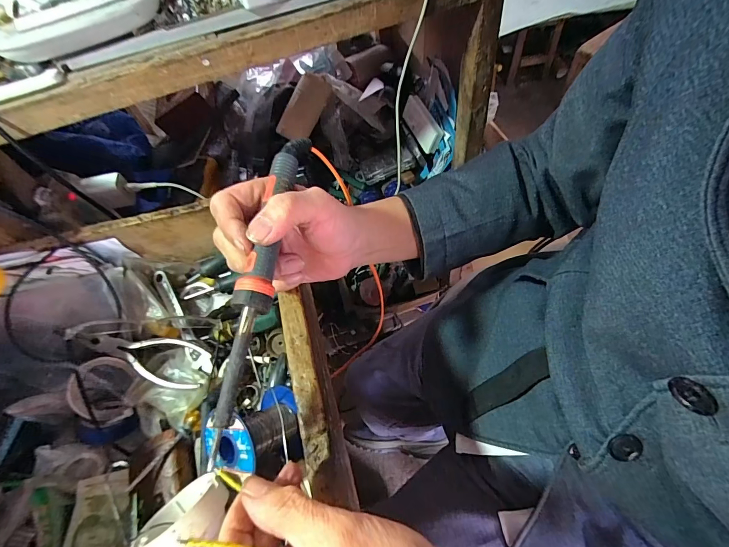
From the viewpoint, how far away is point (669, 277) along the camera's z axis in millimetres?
185

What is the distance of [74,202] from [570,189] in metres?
0.553

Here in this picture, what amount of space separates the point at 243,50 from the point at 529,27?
4.517ft

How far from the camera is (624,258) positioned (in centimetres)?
21.8

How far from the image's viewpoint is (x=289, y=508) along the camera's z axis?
7.45 inches

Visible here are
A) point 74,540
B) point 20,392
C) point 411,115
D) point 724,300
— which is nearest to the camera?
point 724,300

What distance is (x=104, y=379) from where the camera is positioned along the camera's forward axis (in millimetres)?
372

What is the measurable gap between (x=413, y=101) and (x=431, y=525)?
0.665 meters

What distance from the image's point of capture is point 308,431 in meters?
0.263

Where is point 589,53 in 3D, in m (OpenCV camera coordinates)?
(0.758, -0.740, 1.237)

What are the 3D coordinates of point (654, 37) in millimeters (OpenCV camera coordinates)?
(153, -125, 194)

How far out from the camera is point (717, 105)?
164mm

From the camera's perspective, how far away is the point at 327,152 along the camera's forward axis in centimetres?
72.3

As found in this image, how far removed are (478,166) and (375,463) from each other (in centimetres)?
79.6

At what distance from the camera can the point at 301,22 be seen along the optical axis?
376mm

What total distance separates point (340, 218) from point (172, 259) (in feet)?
0.835

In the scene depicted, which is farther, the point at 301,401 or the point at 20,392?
the point at 20,392

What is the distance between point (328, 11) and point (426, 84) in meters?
0.367

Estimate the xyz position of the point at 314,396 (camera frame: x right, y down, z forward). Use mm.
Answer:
(-37, 92, 275)

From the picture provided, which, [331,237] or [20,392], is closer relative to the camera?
[331,237]

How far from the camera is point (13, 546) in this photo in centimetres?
28.1

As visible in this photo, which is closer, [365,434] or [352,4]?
[352,4]

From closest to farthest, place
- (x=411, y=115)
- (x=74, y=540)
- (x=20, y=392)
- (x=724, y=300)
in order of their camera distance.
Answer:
(x=724, y=300) → (x=74, y=540) → (x=20, y=392) → (x=411, y=115)
